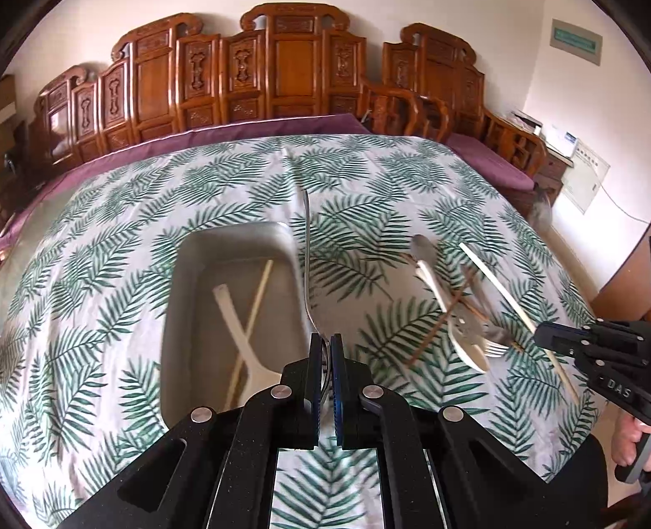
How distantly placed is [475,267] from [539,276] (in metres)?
0.157

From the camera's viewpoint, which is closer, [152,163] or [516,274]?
[516,274]

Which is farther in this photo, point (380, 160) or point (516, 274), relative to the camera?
point (380, 160)

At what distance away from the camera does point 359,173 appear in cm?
48.0

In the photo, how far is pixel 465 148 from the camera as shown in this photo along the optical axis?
3.281 feet

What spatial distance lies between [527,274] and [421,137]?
57.7 centimetres

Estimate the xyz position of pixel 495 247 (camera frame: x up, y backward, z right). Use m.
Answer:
(0.033, -0.367, 0.288)

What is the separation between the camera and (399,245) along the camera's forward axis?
34.3cm

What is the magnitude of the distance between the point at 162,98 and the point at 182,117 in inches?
6.58

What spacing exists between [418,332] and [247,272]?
20.1cm

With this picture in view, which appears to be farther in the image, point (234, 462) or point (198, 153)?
point (198, 153)

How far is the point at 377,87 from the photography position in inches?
35.15

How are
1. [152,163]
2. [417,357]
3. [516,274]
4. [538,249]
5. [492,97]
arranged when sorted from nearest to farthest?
[417,357] < [516,274] < [538,249] < [152,163] < [492,97]

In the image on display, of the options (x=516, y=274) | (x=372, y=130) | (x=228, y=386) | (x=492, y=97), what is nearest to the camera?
(x=228, y=386)

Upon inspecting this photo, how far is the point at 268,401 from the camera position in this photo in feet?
0.240

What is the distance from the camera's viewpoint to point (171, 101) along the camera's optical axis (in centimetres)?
89.3

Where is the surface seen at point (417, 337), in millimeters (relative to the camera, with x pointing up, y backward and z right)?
(-76, -249, 96)

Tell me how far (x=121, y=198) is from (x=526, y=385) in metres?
0.739

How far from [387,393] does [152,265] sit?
331mm

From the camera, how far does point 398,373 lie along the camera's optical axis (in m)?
0.221

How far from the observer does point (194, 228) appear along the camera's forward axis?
33.9cm

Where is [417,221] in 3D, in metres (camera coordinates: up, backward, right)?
(0.070, -0.387, 0.147)

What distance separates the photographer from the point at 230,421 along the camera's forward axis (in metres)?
0.069
